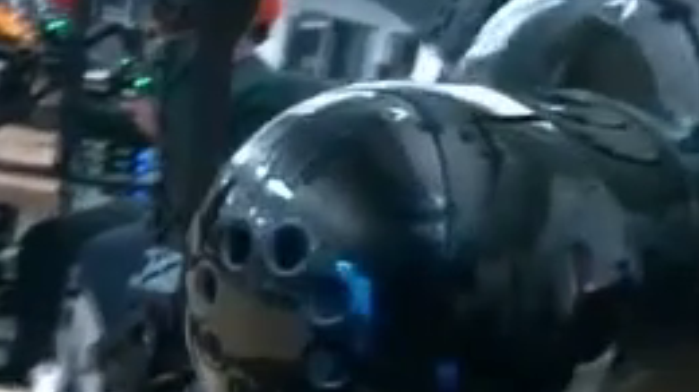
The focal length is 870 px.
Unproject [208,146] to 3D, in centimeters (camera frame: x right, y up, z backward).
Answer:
(-9.5, 3.2, -61.0)

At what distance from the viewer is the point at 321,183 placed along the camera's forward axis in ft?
0.330

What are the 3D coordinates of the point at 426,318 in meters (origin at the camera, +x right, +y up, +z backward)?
(0.008, -0.013, -0.093)

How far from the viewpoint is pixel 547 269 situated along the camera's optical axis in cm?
9.8

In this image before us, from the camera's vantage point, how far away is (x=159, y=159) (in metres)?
0.647

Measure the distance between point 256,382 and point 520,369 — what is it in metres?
0.030

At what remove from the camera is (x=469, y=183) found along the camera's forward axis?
9.9 centimetres

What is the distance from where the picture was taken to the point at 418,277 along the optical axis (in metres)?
0.094

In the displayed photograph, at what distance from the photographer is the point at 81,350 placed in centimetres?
70.6

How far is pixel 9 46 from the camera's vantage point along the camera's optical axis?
2769 millimetres

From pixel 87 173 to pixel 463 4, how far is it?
5.382ft

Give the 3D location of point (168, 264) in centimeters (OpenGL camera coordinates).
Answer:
(-12.6, -4.9, -61.6)

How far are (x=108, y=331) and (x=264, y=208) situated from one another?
594 mm

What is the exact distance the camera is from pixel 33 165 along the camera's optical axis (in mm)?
1977

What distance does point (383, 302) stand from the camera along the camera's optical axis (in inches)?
3.68
